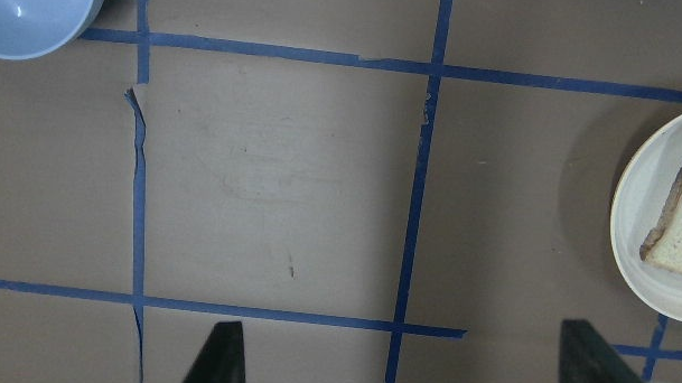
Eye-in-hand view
Q1. How far laterally do the gripper fingers have to travel to be aligned with the bread near (679, 245)?
A) right: 25.9cm
B) left: 25.9cm
A1. A

Q2. Going 21cm along the direction the fingers point: short of the plate near (681, 297) still?
A) Yes
B) No
A2. A

Q3. Looking at the gripper, is the plate near (681, 297) off to its left or its right?
A) left
B) right
A3. B

